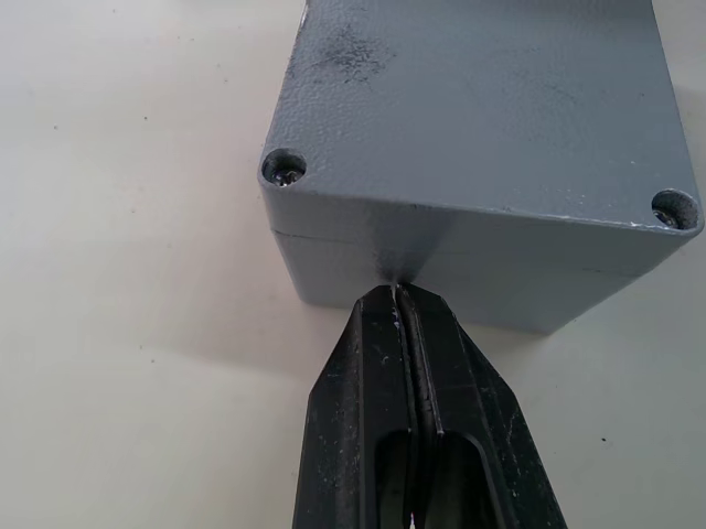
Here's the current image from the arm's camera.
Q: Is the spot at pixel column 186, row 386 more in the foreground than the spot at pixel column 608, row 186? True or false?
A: false
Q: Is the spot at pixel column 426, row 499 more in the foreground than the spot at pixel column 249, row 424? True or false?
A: true
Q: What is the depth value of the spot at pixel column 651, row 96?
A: 3.2 inches
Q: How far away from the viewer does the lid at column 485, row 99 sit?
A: 3.1 inches
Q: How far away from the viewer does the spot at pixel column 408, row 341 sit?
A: 3.0 inches
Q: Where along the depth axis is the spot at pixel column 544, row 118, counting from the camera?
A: 3.0 inches
